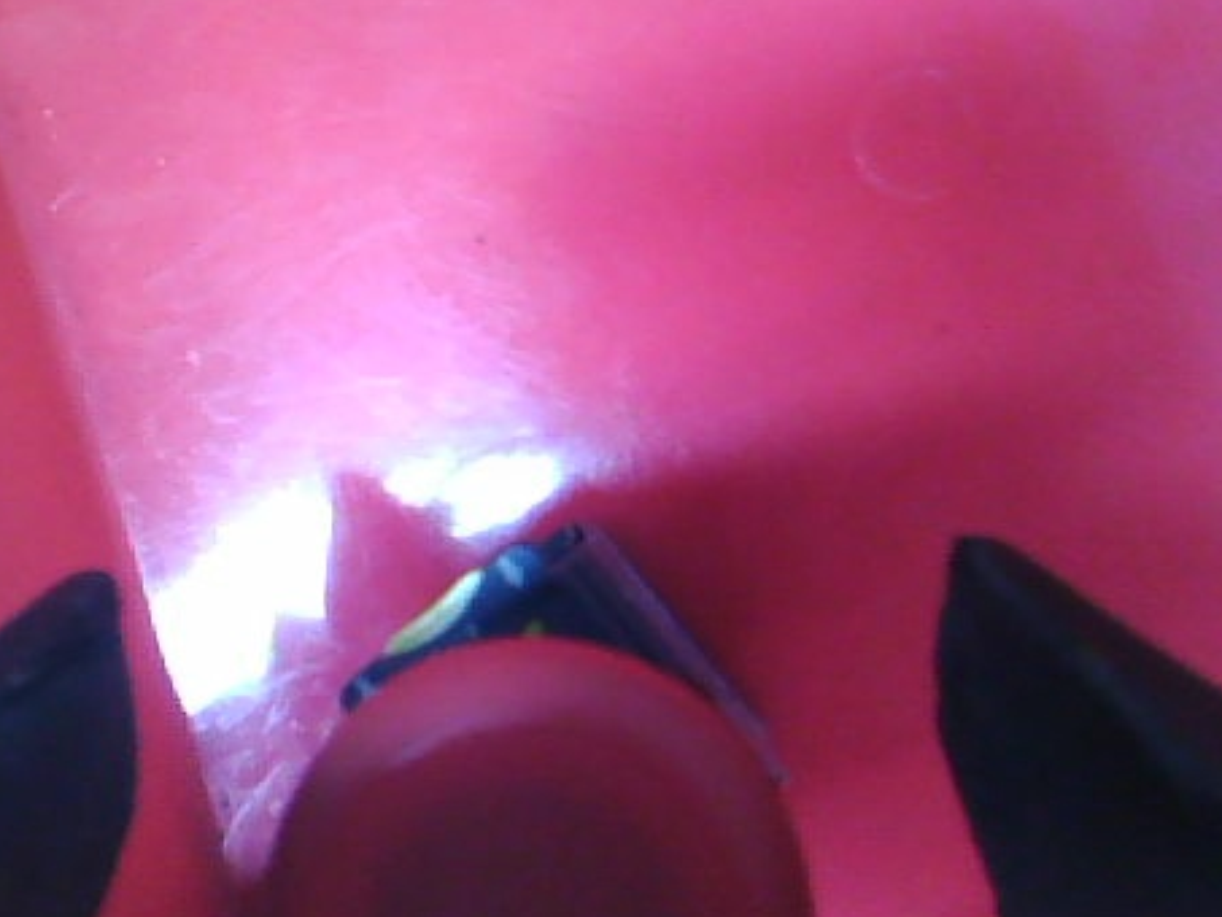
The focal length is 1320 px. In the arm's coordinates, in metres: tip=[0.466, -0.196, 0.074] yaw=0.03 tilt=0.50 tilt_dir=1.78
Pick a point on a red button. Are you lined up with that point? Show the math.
Red button: pixel (532, 829)
Where the gripper would land: (556, 662)
Offset right in the image ≈ 0.001 m
Offset up in the image ≈ -0.006 m
Image right, in the arm's axes = (cos(yaw), sin(yaw)) = (cos(0.03), sin(0.03)) = (1.000, 0.030)
Image up, in the arm's axes = (-sin(yaw), cos(yaw)) = (-0.030, 1.000)
Move = offset right × image right + offset up × image up = 0.001 × (1.000, 0.030) + (-0.006) × (-0.030, 1.000) = (0.001, -0.006) m
New position = tip + move = (0.466, -0.196) + (0.001, -0.006) = (0.467, -0.202) m
Length of the move = √(0.001² + (-0.006)²) = 0.006 m
Lined up (within 0.02 m)? 0.006 < 0.02, so yes
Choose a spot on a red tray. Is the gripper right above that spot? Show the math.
Red tray: pixel (613, 90)
Where the gripper would land: (556, 662)
Offset right in the image ≈ 0.005 m
Offset up in the image ≈ 0.065 m
Image right, in the arm's axes = (cos(yaw), sin(yaw)) = (cos(0.03), sin(0.03)) = (1.000, 0.030)
Image up, in the arm's axes = (-sin(yaw), cos(yaw)) = (-0.030, 1.000)
Move = offset right × image right + offset up × image up = 0.005 × (1.000, 0.030) + 0.065 × (-0.030, 1.000) = (0.003, 0.065) m
New position = tip + move = (0.466, -0.196) + (0.003, 0.065) = (0.469, -0.131) m
Length of the move = √(0.003² + 0.065²) = 0.065 m
Lined up (within 0.02 m)? 0.065 ≥ 0.02, so no
